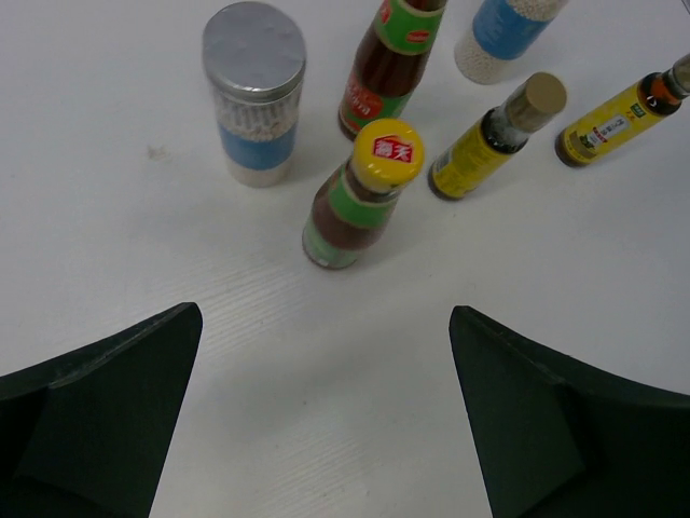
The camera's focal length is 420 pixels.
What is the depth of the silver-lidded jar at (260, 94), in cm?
24.3
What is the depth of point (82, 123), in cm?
35.4
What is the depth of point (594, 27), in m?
0.462
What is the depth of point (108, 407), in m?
0.093
